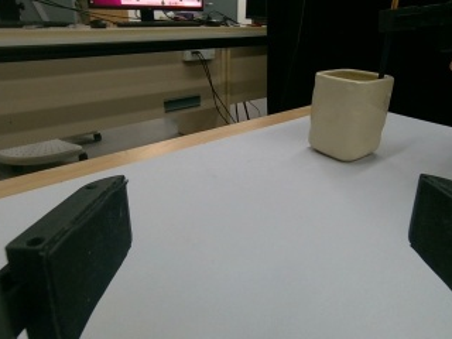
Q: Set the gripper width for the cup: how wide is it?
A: Roughly 9.8 centimetres
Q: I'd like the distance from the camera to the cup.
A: Roughly 36.7 centimetres
